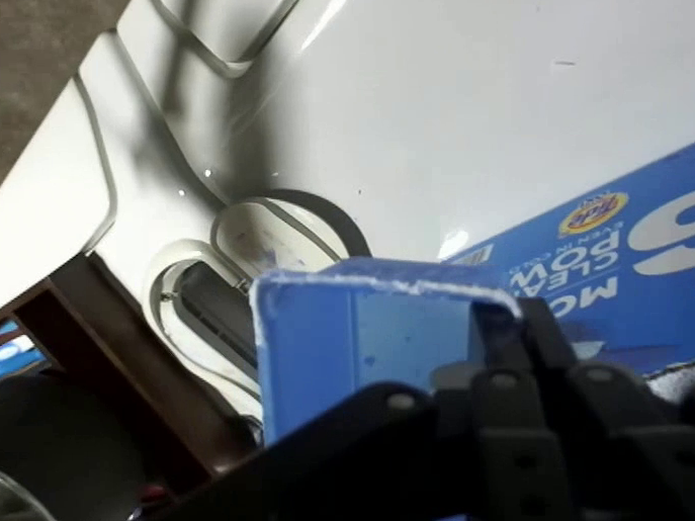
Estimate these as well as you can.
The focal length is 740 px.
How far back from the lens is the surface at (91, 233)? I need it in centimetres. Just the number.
69.4
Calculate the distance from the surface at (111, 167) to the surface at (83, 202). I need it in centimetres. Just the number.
5.2
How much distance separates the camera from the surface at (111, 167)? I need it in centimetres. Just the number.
66.4
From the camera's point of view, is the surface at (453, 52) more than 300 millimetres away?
Yes
